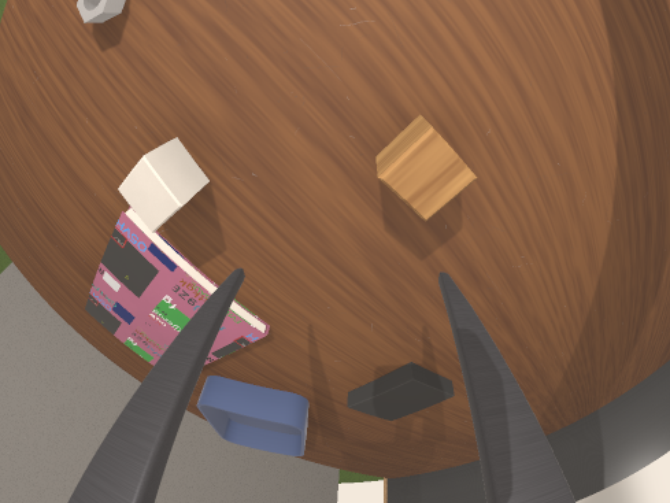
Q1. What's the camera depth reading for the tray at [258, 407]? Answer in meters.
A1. 0.297m

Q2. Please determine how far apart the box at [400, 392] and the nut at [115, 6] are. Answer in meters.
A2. 0.377m

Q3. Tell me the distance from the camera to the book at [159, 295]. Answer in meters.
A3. 0.220m

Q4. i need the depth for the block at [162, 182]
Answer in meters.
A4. 0.129m

